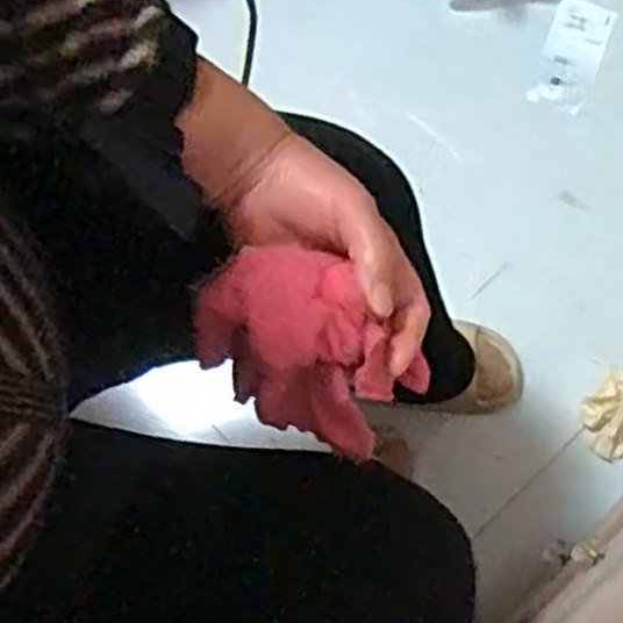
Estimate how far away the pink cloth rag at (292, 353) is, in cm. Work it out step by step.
Opposite edges: (332, 254), (332, 452)
True span ≈ 10.4 cm
Apparent span = 452 - 254 = 198 px
Focal length ≈ 890 px
Depth = focal length * true span / apparent span = 890 * 10.4 / 198 = 46.7 cm
